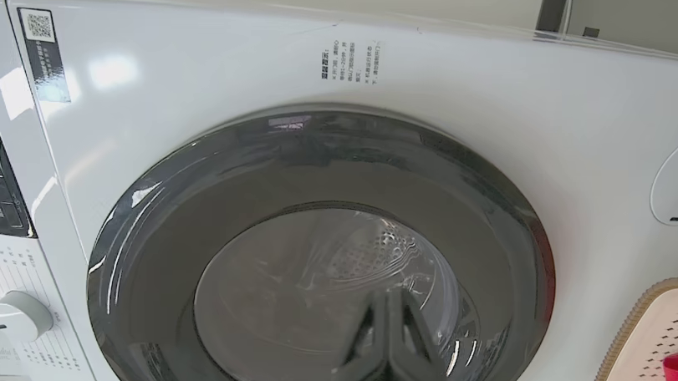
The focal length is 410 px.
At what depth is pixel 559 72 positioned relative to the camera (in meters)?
0.385

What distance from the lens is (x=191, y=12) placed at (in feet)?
1.194

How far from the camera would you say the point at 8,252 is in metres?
0.455

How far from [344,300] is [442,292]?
0.122m

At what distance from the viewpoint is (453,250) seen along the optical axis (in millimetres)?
413

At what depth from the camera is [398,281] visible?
0.483 metres

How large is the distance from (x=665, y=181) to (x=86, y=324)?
0.680 metres

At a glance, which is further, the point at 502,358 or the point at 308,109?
the point at 502,358

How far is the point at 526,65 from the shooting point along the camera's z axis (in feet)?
1.250

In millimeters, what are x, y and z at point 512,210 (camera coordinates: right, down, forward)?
(163, 18, 379)

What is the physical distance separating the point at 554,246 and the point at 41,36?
1.733 ft

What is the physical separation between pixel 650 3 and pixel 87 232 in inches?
33.21

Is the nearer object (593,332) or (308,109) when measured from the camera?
(308,109)

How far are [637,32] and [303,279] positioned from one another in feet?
2.203

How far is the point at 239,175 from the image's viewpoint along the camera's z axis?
36.3 cm

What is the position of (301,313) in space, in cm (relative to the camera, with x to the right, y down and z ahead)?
(-4.9, 15.4, 50.6)

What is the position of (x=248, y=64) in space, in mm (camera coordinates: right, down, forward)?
(-74, -103, 375)

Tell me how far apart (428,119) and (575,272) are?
0.272m

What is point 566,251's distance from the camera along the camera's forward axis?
0.454 meters

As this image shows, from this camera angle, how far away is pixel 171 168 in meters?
0.357

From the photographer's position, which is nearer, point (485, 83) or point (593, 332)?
point (485, 83)
